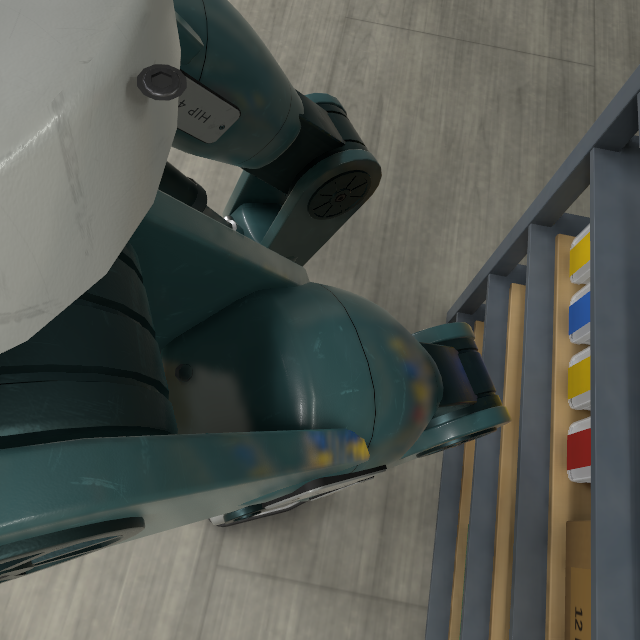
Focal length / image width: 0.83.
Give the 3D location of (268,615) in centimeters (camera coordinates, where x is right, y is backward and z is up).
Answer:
(-7.7, -80.5, -44.4)

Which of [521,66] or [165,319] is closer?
[165,319]

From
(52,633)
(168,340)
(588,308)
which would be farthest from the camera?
(52,633)

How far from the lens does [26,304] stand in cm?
9.0

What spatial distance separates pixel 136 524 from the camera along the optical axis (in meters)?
0.142

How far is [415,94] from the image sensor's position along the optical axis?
47.00 inches

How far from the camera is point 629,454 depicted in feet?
1.373

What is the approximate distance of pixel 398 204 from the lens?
1086 mm

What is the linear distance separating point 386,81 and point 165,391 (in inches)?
47.06

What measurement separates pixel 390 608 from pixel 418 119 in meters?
0.952

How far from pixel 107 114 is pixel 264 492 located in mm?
164

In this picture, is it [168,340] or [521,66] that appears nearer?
[168,340]

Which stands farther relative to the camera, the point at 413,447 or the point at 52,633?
the point at 52,633

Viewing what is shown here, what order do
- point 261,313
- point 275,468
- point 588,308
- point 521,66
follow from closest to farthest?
point 275,468 < point 261,313 < point 588,308 < point 521,66

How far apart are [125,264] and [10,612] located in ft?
2.832

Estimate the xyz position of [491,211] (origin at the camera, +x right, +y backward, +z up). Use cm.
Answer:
(35.1, -109.5, 22.2)

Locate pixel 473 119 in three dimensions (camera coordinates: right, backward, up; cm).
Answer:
(33.8, -117.9, 44.2)

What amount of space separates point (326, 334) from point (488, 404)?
25.0 centimetres

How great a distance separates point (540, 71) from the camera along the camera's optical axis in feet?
4.085

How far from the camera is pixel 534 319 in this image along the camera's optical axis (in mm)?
612

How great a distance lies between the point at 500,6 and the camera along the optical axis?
131.4 cm

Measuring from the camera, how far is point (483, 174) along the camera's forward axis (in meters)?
1.127

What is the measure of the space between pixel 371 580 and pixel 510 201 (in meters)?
0.772
